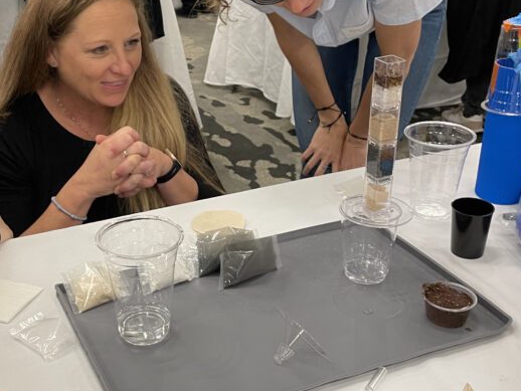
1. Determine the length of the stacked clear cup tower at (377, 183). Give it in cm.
25.4cm
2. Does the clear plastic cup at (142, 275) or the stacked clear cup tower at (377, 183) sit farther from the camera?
the stacked clear cup tower
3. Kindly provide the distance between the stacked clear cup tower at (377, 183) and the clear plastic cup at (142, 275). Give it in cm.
32.9cm
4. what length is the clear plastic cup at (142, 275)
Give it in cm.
12.5cm
